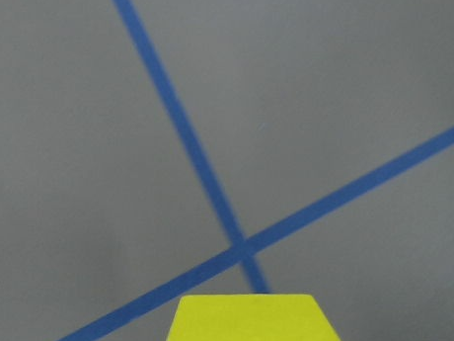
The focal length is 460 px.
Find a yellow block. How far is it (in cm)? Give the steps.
Position in the image: (222, 335)
Edges: (169, 335), (336, 335)
Apparent size = 336 - 169 = 167 px
True size ≈ 5.0 cm
Distance = focal length · true size / apparent size = 460 · 5.0 / 167 = 13.8 cm
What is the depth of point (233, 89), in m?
0.29
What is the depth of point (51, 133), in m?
0.27
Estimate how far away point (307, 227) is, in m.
0.28
